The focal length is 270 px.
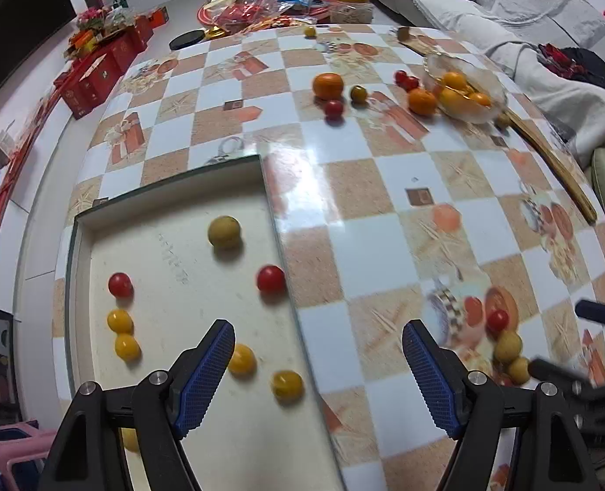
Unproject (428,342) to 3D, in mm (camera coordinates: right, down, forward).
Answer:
(47, 37, 90)

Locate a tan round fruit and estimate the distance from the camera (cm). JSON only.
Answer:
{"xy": [224, 231], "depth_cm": 20.0}

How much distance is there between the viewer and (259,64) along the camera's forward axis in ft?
1.118

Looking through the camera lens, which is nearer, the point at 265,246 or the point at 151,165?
the point at 265,246

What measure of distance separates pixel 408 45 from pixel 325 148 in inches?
12.93

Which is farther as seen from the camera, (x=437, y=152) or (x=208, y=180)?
(x=437, y=152)

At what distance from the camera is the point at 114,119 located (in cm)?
31.0

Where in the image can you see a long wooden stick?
[551,162]

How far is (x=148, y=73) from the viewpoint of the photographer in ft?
1.190

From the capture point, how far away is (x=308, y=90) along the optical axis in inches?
12.01

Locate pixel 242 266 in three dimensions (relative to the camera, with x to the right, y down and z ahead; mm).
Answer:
(-48, 17, 212)

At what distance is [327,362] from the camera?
18.3 cm

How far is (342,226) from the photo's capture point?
0.226 metres

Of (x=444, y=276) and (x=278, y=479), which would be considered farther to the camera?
(x=444, y=276)

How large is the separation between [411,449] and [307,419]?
0.086 m

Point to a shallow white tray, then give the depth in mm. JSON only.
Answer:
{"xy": [268, 198], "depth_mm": 219}

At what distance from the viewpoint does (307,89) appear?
30.6 cm

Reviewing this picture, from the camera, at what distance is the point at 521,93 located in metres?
0.308

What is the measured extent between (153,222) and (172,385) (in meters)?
0.202

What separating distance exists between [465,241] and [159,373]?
24.7 cm
